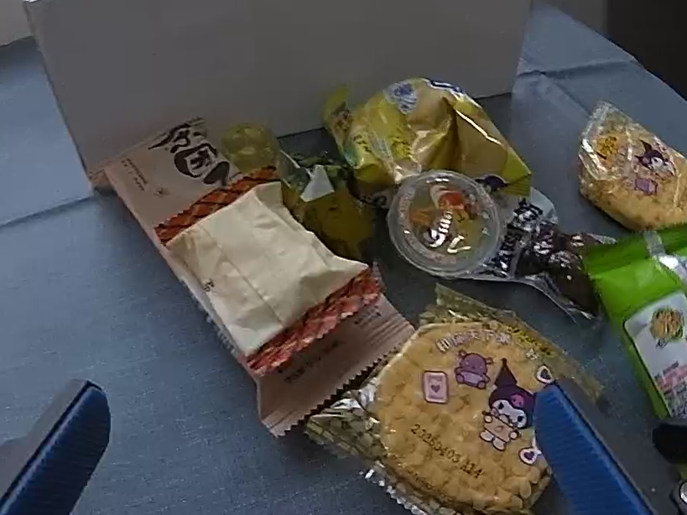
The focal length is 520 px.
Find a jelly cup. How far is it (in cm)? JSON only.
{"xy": [439, 224], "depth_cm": 21.6}
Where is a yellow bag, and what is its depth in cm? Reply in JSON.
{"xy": [426, 137], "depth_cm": 23.2}
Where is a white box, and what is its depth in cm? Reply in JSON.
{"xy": [283, 21], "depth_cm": 25.1}
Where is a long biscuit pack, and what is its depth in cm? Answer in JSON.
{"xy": [319, 378], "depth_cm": 18.6}
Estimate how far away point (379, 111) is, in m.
0.241
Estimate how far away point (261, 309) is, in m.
0.184
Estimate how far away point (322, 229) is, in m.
0.222
